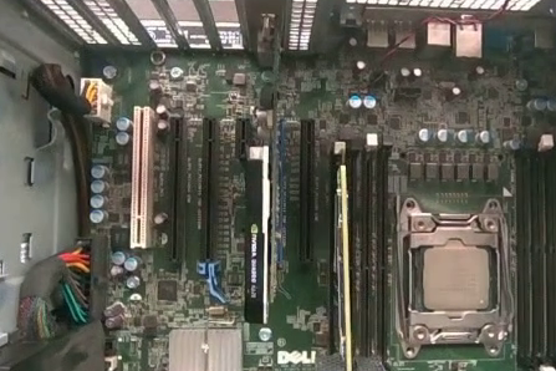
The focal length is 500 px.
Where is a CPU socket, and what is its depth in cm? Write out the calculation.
Location: (452, 277)
Edges: (454, 214), (454, 342)
Size in pixels = 342 − 214 = 128 px
Real size ≈ 8.2 cm
Distance = focal length × real size / size in pixels = 500 × 8.2 / 128 = 32.0 cm
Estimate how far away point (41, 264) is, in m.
0.245
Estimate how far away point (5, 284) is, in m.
0.226
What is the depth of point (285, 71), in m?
0.321
